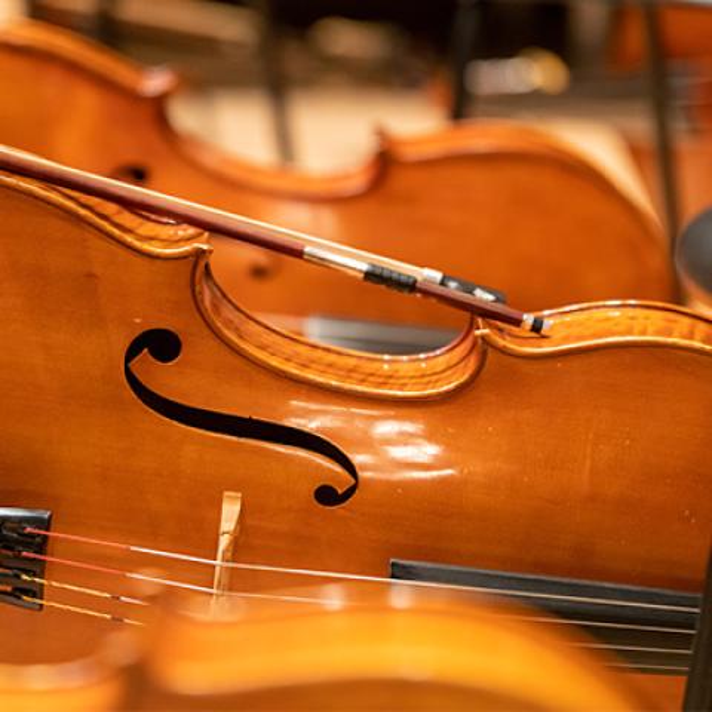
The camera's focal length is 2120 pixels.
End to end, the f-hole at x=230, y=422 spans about 133 mm.
